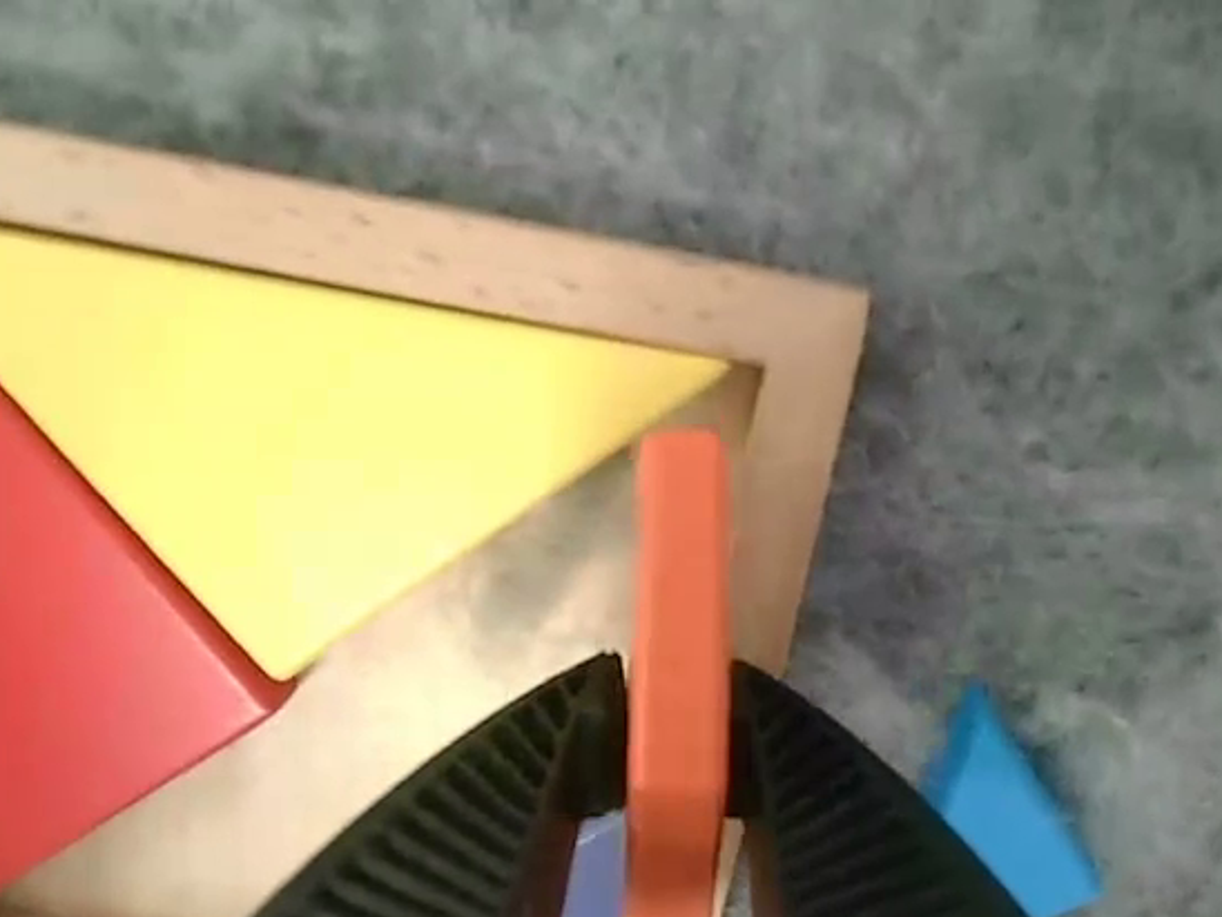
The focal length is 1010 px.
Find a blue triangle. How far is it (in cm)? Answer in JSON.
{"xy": [1002, 811], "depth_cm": 13.2}
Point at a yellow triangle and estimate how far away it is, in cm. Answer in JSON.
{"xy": [331, 454], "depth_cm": 12.0}
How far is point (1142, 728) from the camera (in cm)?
13.5
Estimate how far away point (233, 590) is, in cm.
12.7
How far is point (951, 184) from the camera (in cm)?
11.5
